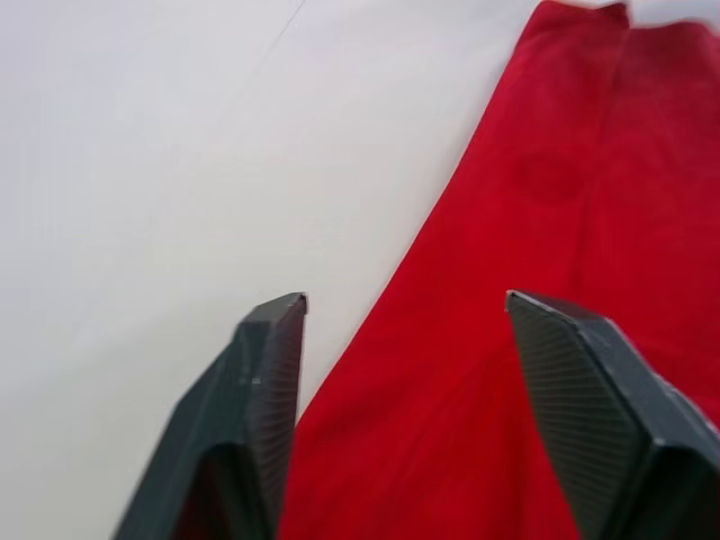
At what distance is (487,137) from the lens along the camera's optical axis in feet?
0.886

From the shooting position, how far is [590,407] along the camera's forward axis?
65 millimetres

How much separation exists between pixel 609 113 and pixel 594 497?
0.835 ft

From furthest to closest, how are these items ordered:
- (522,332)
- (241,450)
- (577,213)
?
(577,213) > (522,332) > (241,450)

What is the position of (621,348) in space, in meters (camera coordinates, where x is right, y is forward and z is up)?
(0.040, 0.067, -0.012)

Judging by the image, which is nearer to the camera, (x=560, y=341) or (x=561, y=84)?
(x=560, y=341)

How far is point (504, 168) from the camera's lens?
0.252 meters

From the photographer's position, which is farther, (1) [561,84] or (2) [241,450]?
(1) [561,84]

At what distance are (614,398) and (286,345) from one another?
5.1 centimetres

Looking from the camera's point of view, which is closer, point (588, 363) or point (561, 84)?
point (588, 363)

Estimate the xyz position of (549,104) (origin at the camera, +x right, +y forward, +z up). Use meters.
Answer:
(0.118, 0.275, 0.103)

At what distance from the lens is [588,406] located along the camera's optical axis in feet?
0.212

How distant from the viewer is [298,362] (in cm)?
8.8

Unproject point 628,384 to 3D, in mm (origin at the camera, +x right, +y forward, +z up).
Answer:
(37, 61, -16)

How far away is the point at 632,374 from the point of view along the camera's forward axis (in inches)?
2.46

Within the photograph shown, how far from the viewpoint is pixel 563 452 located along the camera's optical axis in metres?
0.072

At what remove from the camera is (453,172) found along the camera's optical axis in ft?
0.878

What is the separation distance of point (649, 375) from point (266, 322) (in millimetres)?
59

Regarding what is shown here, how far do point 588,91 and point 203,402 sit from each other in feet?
0.936

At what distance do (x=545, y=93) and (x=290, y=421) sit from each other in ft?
0.917

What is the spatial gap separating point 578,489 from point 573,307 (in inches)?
1.20

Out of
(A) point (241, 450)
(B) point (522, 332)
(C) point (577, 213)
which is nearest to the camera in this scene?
(A) point (241, 450)

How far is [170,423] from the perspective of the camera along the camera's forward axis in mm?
61
